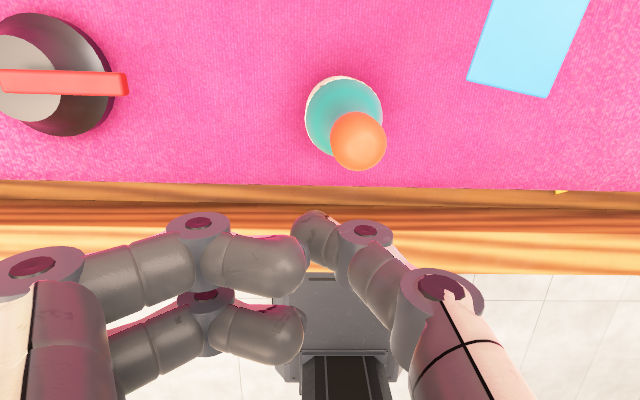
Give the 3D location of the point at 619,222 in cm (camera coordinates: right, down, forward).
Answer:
(32.6, 2.4, 36.2)

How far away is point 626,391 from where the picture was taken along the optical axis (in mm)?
1601

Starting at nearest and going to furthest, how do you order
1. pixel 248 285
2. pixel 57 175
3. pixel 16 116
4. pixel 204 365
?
1. pixel 248 285
2. pixel 16 116
3. pixel 57 175
4. pixel 204 365

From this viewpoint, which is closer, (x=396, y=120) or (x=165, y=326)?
(x=165, y=326)

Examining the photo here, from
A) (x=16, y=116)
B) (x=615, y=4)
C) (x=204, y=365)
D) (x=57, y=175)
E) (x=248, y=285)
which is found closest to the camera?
(x=248, y=285)

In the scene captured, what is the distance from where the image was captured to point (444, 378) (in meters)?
0.06

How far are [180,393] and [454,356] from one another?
5.988 feet

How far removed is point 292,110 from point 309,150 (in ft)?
0.15

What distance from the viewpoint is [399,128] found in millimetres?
346

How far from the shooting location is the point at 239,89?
328 mm

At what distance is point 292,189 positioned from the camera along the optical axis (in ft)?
1.23

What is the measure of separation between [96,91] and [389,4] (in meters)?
0.26

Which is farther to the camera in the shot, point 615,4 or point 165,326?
point 615,4

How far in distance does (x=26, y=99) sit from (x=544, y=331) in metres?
1.81

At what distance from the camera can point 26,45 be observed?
0.27m

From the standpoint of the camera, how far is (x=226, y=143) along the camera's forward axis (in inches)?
13.68

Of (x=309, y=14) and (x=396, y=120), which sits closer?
(x=309, y=14)

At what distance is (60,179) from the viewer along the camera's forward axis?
0.36m

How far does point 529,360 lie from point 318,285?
1.17m

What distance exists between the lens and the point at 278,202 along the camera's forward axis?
38.0cm

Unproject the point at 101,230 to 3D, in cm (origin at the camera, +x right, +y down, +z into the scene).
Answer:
(-21.0, 2.9, 32.0)

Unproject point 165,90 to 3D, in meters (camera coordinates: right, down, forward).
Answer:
(-0.151, -0.107, 0.326)

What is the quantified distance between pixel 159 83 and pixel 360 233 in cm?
30.1
